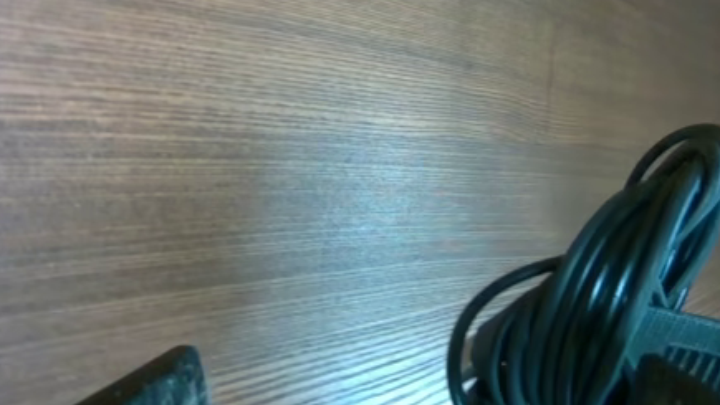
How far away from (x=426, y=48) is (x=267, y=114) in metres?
0.122

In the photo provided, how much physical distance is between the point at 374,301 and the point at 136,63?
0.617ft

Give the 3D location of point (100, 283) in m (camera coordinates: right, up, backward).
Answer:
(-0.114, -0.036, -0.253)

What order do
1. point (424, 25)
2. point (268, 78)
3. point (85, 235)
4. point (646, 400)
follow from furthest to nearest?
point (424, 25) → point (268, 78) → point (85, 235) → point (646, 400)

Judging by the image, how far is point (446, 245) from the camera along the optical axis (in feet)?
1.224

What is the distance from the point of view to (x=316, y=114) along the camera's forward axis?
0.307 metres

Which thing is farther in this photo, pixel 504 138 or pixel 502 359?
pixel 504 138

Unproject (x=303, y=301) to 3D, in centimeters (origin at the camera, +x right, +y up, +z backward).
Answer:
(-3.1, -5.6, -31.2)

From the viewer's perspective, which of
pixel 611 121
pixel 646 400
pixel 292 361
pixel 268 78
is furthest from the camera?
pixel 611 121

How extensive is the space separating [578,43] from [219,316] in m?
0.365

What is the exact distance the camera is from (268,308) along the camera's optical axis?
0.300 metres

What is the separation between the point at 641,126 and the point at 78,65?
0.494 meters

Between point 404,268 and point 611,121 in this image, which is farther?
point 611,121

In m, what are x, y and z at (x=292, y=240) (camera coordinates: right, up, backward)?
(-0.036, -0.021, -0.305)

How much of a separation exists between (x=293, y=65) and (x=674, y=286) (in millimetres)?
219

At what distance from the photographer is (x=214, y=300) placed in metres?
0.283

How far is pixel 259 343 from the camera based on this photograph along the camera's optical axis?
11.77 inches

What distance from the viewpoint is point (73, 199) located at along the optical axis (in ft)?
0.804

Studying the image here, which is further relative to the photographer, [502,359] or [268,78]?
[268,78]

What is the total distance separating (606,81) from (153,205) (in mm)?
407

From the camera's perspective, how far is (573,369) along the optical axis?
5.66 inches

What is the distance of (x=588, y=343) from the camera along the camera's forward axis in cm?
14.3

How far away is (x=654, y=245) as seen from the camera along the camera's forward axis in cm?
13.7
